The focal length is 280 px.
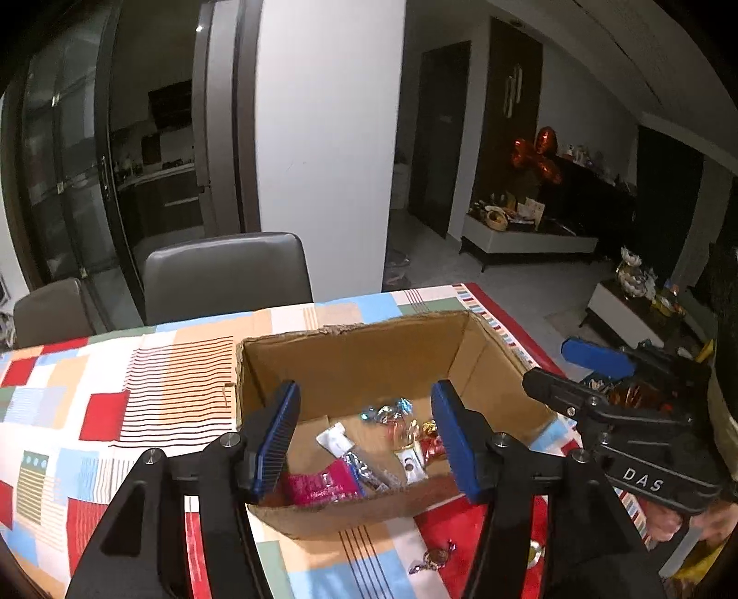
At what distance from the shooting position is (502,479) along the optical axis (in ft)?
0.20

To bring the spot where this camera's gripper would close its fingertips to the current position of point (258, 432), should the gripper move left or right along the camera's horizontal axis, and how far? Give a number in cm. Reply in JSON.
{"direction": "left", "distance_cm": 3.5}

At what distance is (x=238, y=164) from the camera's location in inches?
37.41

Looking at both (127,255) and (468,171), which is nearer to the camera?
(127,255)

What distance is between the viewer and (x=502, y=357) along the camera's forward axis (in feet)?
0.80

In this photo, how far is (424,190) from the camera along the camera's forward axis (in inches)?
116.25

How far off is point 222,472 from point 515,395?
9.60 inches

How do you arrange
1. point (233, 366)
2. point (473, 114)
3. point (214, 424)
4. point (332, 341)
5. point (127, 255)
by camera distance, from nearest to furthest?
1. point (332, 341)
2. point (214, 424)
3. point (233, 366)
4. point (127, 255)
5. point (473, 114)

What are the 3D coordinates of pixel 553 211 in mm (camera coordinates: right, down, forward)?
(1941, -1052, 2324)

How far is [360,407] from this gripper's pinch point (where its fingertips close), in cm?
21.3

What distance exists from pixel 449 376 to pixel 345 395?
13.1cm

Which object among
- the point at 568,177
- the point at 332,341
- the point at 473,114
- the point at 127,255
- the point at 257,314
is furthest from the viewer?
the point at 568,177

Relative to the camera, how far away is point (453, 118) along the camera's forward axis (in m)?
2.13

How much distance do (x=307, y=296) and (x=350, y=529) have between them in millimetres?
442

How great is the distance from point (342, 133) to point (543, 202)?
2.22 meters

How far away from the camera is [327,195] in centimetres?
114.6

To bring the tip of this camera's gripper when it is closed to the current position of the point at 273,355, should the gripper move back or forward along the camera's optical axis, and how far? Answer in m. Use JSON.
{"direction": "forward", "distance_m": 0.110}

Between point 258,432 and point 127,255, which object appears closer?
point 258,432

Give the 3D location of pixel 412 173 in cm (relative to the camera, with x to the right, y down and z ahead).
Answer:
(56.6, -169.3, 310.2)

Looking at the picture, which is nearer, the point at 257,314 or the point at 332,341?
the point at 332,341

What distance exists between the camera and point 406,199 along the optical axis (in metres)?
3.31

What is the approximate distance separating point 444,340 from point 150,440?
39.9cm

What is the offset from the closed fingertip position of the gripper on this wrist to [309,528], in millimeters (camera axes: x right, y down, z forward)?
(-44, 134, 42)

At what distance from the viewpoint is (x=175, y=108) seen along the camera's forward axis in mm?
1992

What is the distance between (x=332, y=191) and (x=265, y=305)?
0.78m

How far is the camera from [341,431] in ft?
0.96

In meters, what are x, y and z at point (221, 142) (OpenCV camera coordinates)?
(-0.640, -0.758, 0.969)
